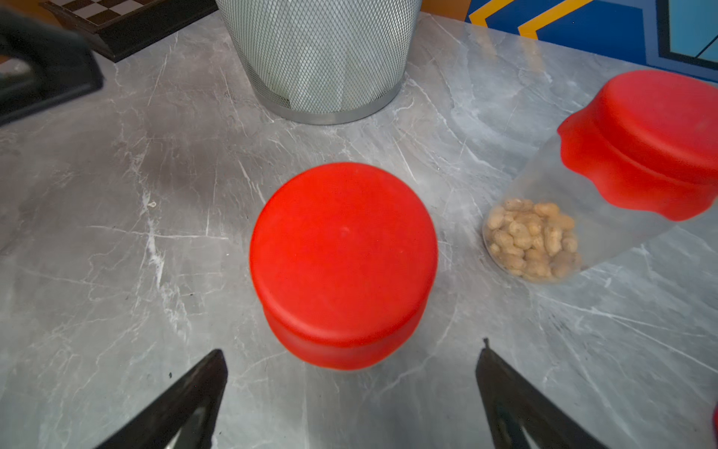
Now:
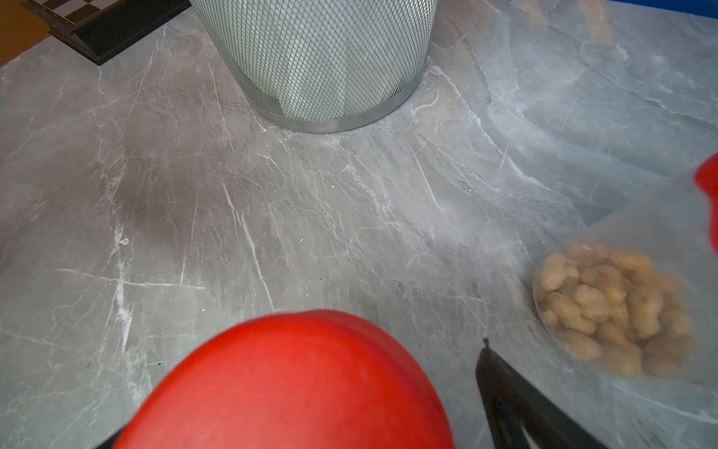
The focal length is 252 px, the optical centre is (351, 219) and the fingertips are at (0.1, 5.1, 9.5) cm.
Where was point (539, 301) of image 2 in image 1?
[487, 240]
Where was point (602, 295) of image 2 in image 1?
[525, 227]
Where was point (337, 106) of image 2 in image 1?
[335, 102]
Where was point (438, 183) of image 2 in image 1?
[414, 163]
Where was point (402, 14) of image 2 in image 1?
[387, 35]
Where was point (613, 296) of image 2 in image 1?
[533, 229]
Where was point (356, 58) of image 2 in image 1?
[354, 64]
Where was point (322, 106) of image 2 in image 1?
[324, 101]
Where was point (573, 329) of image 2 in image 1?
[509, 253]
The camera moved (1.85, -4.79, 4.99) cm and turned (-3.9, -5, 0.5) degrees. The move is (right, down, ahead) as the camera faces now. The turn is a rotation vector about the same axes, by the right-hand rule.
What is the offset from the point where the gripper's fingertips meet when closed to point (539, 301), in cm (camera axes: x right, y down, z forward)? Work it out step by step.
In image 1: (487, 240)
Lens distortion: small
With the camera's turn undone = (487, 240) rotated by (3.9, 5, -0.5) degrees = (516, 222)
Parallax in y = 222 − 301 = -79 px
Pixels from centre = 222 − 219 = 3 px
Depth = (focal length × move down − pixels from centre × move ahead) / parallax = (252 × (-4.79) − 3 × 4.99) / (-79) = (-1207.08 − 14.97) / (-79) = -1222.05 / (-79) = 15.5 cm
Right of the camera ≈ 11.7 cm
Down from the camera ≈ 4.7 cm
Offset = (right, down, depth) − fingertips = (11.7, 4.7, 15.5) − (0.1, 5.1, 9.5) = (11.6, -0.4, 6.0) cm
Would closing now pinch that exact spot? no
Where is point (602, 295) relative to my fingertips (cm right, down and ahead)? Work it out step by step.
In image 1: (525, 227)
Lens distortion: small
With the camera's turn undone = (525, 227) rotated by (3.9, 5, -0.5) degrees = (560, 208)
Parallax in y = 208 − 295 = -87 px
Pixels from centre = 208 − 219 = -11 px
Depth = (focal length × move down − pixels from centre × move ahead) / parallax = (252 × (-4.79) − (-11) × 4.99) / (-87) = (-1207.08 − (-54.89)) / (-87) = -1152.19 / (-87) = 13.2 cm
Right of the camera ≈ 13.2 cm
Down from the camera ≈ 3.8 cm
Offset = (right, down, depth) − fingertips = (13.2, 3.8, 13.2) − (0.1, 5.1, 9.5) = (13.1, -1.3, 3.7) cm
Would closing now pinch that exact spot? no
